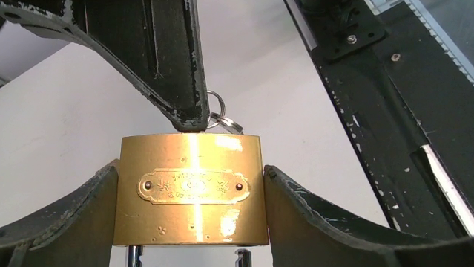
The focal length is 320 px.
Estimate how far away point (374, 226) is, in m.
0.080
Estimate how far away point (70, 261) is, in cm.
8.5
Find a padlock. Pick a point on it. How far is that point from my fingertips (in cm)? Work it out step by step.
Where the fingertips would meet: at (192, 173), depth ≈ 14.9 cm
Padlock: at (191, 183), depth ≈ 13.8 cm
Forward = object depth - fingertip depth = 13.8 - 14.9 = -1.1 cm
Right of the fingertips ≈ -0.1 cm
Down from the fingertips ≈ 0.3 cm
Total distance = sqrt(forward^2 + right^2 + down^2) = sqrt((-1.1)^2 + (-0.1)^2 + 0.3^2) = 1.1 cm
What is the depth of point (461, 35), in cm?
33.9
